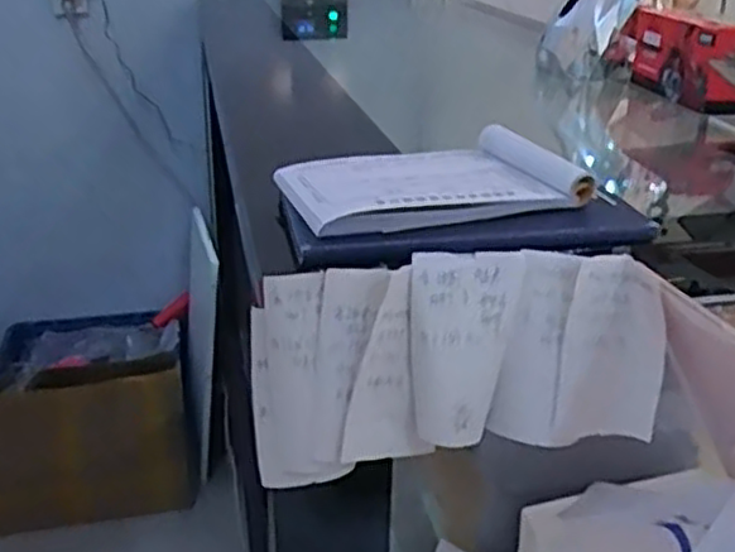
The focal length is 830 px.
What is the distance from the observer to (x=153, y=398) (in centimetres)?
183.4

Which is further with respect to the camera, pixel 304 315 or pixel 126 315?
pixel 126 315

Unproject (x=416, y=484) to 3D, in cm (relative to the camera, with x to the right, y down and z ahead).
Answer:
(4.6, 19.8, 79.8)

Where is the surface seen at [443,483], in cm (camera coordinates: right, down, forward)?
(7.3, 19.9, 80.9)

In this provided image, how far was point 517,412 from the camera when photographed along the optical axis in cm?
57.5

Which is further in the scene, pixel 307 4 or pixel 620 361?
pixel 307 4

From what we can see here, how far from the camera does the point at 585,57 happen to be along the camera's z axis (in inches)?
42.36

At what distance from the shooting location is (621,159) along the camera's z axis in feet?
3.658

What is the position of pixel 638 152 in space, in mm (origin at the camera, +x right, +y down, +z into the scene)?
(349, -160, 1082)

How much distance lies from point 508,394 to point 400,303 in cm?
10.2

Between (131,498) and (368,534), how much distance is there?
1413 mm

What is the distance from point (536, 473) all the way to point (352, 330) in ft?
0.800

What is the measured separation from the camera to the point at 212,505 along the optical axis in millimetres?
1851

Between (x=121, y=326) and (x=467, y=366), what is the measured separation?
5.762ft

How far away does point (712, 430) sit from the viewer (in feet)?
2.232

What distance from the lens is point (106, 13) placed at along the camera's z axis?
205.2 cm

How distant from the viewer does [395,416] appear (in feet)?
1.857

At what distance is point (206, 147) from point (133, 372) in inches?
25.98

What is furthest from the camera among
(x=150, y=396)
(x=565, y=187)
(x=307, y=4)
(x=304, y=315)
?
(x=307, y=4)

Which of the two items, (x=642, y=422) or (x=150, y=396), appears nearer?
(x=642, y=422)

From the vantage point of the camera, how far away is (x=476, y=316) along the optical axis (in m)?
0.549

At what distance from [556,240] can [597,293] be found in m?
0.045

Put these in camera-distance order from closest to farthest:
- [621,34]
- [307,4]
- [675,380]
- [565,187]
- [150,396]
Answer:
[565,187] → [675,380] → [621,34] → [150,396] → [307,4]
